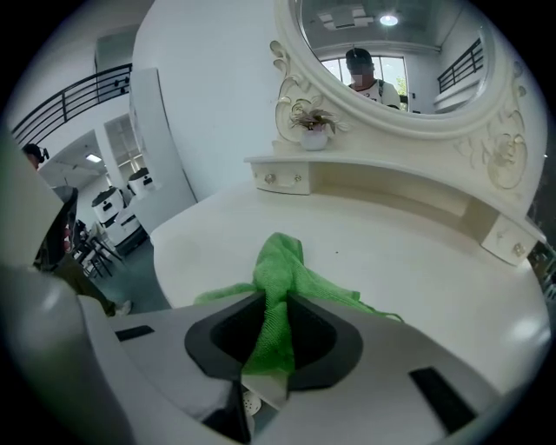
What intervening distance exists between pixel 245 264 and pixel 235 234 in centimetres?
7.0

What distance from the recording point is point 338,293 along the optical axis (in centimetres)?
10.5

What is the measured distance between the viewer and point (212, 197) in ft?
1.246

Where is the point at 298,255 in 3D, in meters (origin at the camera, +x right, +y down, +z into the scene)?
(0.021, 0.031, 0.134)

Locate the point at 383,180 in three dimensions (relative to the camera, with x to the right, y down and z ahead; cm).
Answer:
(24.7, -10.6, 25.2)

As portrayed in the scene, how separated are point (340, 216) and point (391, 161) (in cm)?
12.6

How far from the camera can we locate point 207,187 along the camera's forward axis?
3.012ft

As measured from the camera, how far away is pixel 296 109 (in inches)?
10.39

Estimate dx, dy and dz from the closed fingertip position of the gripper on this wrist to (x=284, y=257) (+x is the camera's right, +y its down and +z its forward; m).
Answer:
(0.013, -0.022, 0.019)

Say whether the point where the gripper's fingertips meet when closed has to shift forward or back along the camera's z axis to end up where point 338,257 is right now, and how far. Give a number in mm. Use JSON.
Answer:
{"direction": "forward", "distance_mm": 44}

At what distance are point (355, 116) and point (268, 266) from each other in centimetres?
33.4

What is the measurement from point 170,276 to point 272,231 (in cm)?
17.3

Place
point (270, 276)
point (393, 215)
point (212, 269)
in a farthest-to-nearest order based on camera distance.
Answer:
1. point (393, 215)
2. point (212, 269)
3. point (270, 276)

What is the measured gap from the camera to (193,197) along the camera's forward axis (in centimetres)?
121.1

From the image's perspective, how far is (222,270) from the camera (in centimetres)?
16.0

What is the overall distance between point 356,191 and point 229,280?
1.024 feet

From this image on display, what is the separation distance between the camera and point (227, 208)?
303 mm

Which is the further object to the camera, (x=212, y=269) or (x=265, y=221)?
(x=265, y=221)

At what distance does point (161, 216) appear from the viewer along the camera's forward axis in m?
1.015

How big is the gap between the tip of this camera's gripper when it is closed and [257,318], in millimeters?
28

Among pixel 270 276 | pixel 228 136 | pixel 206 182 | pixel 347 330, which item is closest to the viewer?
pixel 347 330

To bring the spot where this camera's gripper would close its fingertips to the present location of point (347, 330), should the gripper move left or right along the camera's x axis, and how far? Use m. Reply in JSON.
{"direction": "right", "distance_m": 0.041}

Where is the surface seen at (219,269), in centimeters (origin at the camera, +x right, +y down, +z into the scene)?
(-7.9, 5.9, 16.1)

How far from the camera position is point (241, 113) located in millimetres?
401

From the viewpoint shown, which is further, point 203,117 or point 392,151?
point 203,117

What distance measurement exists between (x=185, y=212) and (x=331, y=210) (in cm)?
37.4

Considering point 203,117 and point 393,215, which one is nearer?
point 393,215
